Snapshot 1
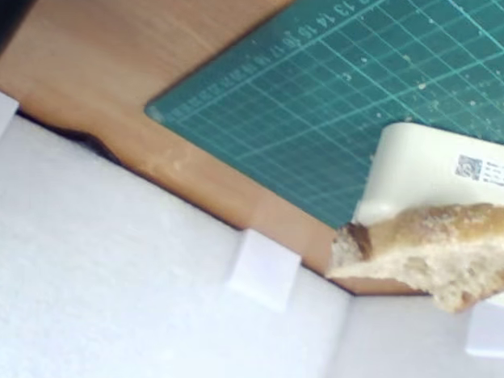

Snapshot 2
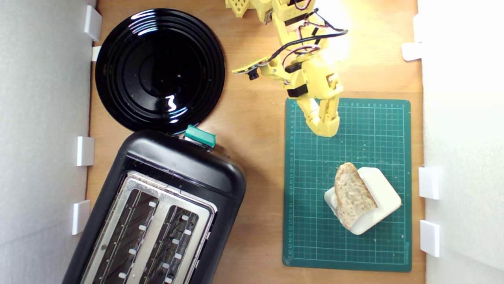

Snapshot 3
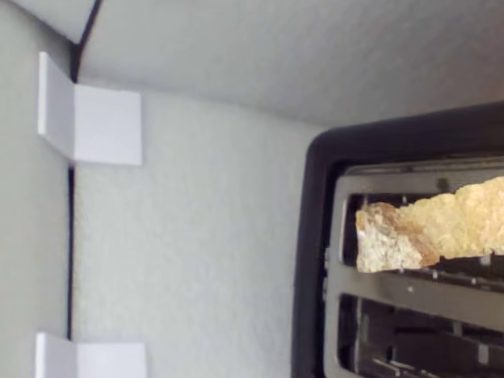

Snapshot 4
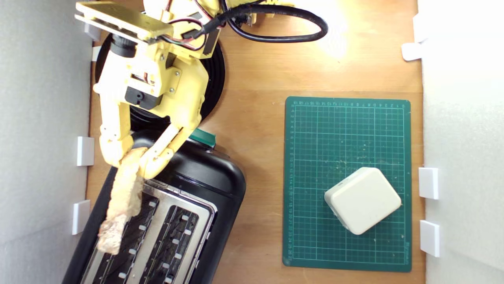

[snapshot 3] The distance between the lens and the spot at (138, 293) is fifty-two centimetres.
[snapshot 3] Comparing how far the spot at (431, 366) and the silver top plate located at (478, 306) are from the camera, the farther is the spot at (431, 366).
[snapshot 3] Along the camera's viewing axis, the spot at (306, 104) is sixty-six centimetres out.
